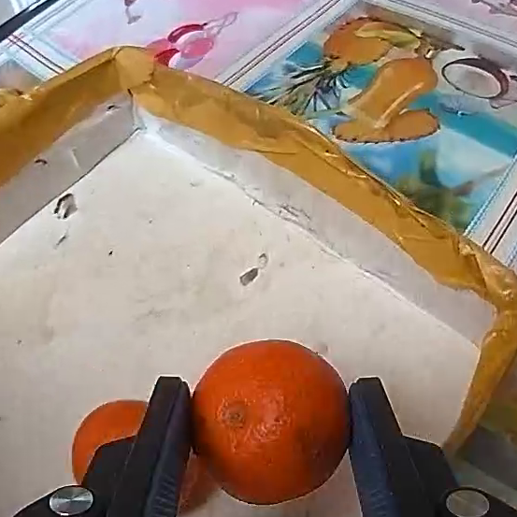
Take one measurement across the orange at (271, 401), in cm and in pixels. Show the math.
True size: about 3.5 cm
Endpoints: (271, 339), (271, 505)
Size in the image = 505 - 339 = 166 px
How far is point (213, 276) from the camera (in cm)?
20.0
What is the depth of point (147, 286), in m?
0.201
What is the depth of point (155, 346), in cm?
18.7
